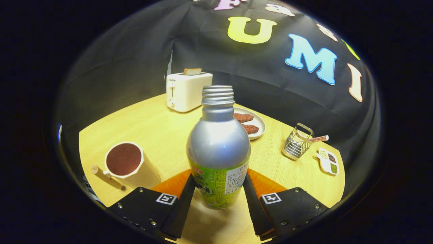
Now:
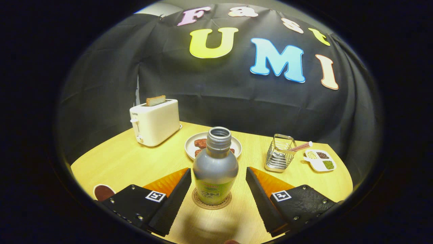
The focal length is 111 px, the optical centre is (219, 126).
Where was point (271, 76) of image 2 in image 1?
[304, 70]
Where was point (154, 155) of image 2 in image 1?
[181, 121]
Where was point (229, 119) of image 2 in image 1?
[258, 101]
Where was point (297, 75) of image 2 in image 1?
[329, 76]
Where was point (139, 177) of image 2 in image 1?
[163, 140]
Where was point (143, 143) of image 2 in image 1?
[173, 108]
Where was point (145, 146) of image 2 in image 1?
[175, 111]
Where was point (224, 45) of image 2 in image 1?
[262, 34]
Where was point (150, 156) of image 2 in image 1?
[178, 121]
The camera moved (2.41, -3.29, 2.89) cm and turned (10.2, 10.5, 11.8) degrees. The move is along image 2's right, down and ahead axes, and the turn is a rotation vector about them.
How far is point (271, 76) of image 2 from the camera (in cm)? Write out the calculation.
In image 1: (304, 70)
Lens distortion: too large to triangulate
Estimated depth: about 49.0 cm
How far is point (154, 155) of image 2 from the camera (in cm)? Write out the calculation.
In image 1: (181, 121)
Lens distortion: too large to triangulate
Estimated depth: about 33.8 cm
